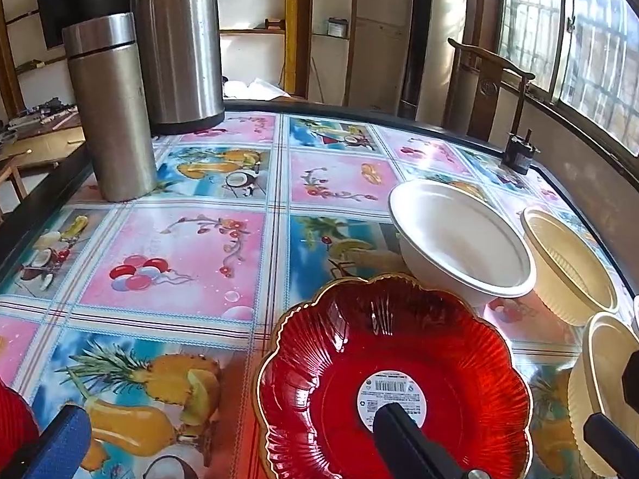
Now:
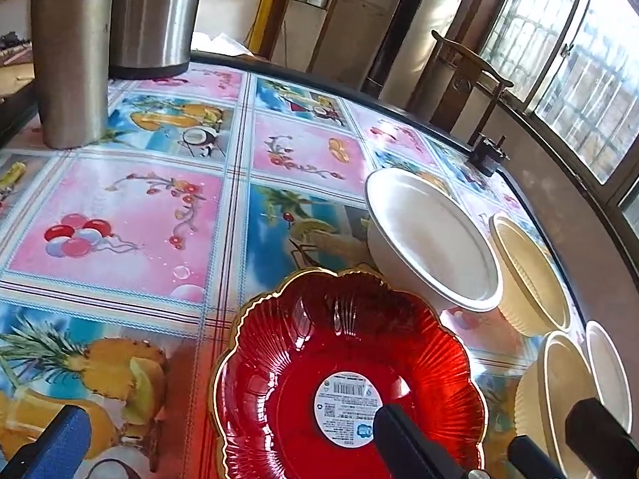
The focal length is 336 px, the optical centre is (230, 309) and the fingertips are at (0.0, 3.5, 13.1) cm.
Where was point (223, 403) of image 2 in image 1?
[264, 402]
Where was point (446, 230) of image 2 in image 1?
[476, 229]
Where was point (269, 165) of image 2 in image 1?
[306, 196]
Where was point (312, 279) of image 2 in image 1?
[345, 288]
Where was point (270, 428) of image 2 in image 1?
[313, 424]
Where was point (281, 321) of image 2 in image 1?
[320, 326]
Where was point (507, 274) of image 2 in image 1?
[543, 264]
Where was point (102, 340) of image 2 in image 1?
[163, 356]
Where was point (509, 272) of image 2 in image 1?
[547, 263]
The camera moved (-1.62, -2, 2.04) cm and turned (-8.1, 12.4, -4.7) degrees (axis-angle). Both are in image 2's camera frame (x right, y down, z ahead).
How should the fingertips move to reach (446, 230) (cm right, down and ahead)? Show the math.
Same point in image 1: (476, 229)
Lens distortion: too large to triangulate
Depth: about 23.5 cm
Right of the camera: about 18.2 cm
Down from the camera: about -6.6 cm
From the fingertips = (right, down, depth) - fingertips = (18.2, -6.6, 23.5) - (0.0, 3.5, 13.1) = (18.2, -10.1, 10.4) cm
Would the fingertips close on that exact spot? no
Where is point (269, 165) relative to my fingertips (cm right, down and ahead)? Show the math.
Same point in image 1: (306, 196)
Lens distortion: too large to triangulate
Depth: about 27.5 cm
Right of the camera: about 3.4 cm
Down from the camera: about -12.7 cm
From the fingertips = (right, down, depth) - fingertips = (3.4, -12.7, 27.5) - (0.0, 3.5, 13.1) = (3.4, -16.2, 14.4) cm
Would the fingertips close on that exact spot? no
